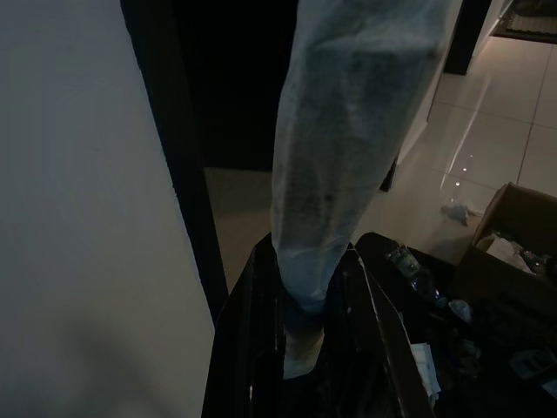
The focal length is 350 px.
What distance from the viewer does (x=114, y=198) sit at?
0.828 ft

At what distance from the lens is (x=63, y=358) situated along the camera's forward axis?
0.871 feet

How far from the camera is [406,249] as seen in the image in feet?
2.916

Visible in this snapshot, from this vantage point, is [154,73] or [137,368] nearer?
[154,73]

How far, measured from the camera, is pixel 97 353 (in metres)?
0.293

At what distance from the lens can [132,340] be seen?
32.8cm

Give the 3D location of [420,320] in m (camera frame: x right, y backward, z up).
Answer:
(0.314, -0.769, -0.246)

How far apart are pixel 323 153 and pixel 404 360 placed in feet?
0.136

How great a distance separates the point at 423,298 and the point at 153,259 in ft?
2.274

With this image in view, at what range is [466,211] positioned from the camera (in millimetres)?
1029

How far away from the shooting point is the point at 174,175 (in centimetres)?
28.9

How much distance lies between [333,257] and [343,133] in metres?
0.025

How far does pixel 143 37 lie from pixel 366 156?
0.709 ft

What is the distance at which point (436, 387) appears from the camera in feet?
2.179

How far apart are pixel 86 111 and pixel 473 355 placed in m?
0.785

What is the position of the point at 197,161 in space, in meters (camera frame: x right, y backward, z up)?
(-0.072, -0.300, 0.043)

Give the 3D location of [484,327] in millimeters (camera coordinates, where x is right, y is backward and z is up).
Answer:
(432, -726, -247)

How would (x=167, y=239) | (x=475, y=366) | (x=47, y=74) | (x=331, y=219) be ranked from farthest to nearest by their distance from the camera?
1. (x=475, y=366)
2. (x=167, y=239)
3. (x=47, y=74)
4. (x=331, y=219)

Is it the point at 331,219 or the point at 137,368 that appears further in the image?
the point at 137,368

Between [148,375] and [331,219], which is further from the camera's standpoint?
[148,375]

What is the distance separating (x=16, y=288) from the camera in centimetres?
21.4

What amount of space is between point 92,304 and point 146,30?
20.6cm

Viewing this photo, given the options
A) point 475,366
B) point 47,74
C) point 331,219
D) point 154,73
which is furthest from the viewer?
point 475,366
